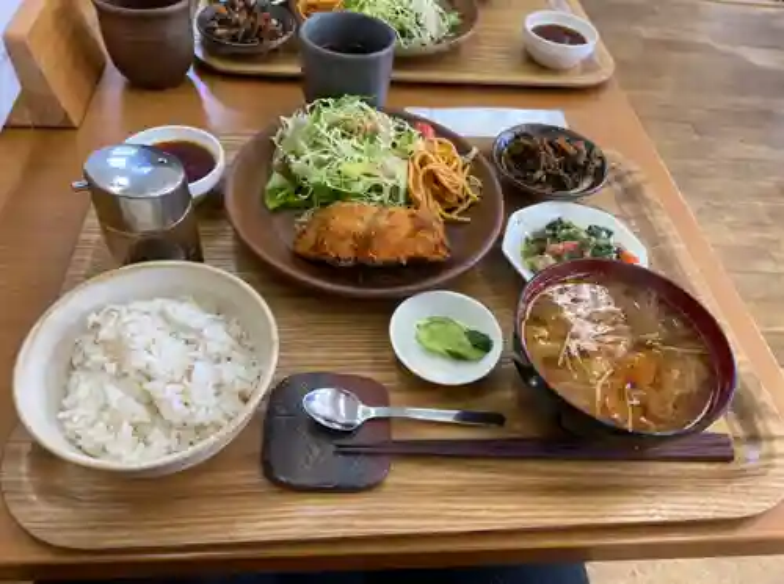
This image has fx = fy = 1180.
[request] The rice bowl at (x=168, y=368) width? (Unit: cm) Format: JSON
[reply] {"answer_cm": 15.6}
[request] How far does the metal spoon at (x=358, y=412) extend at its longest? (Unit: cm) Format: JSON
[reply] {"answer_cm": 12.1}
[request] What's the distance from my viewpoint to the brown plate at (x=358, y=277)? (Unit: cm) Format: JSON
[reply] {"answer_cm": 78.5}
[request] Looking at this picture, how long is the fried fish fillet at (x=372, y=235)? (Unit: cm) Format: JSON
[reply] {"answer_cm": 9.9}
